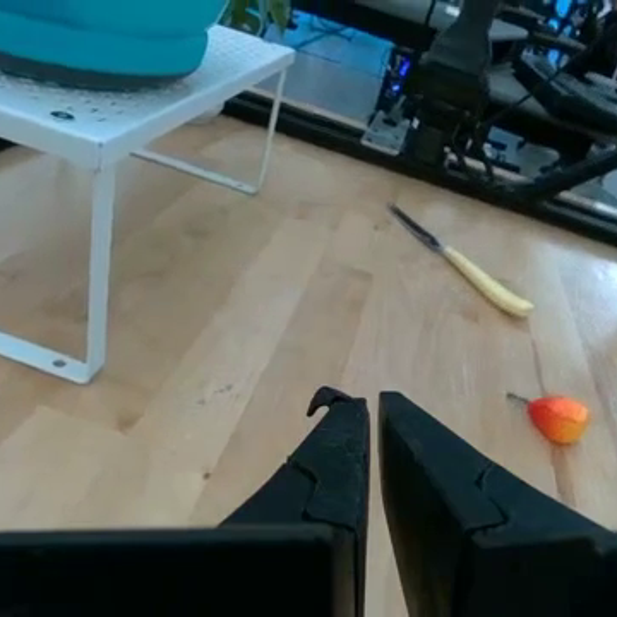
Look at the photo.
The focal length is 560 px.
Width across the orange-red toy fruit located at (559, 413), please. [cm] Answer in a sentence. The span of the orange-red toy fruit located at (559, 413) from edge to edge is 3.4 cm.
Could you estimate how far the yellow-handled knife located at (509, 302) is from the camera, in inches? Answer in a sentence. The yellow-handled knife located at (509, 302) is at a depth of 18.8 in.
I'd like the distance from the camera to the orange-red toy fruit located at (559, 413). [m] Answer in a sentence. From the viewpoint of this photo, the orange-red toy fruit located at (559, 413) is 0.354 m away.
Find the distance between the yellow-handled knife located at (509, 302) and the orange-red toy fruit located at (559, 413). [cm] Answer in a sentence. The estimated distance from the orange-red toy fruit located at (559, 413) to the yellow-handled knife located at (509, 302) is 14.5 cm.
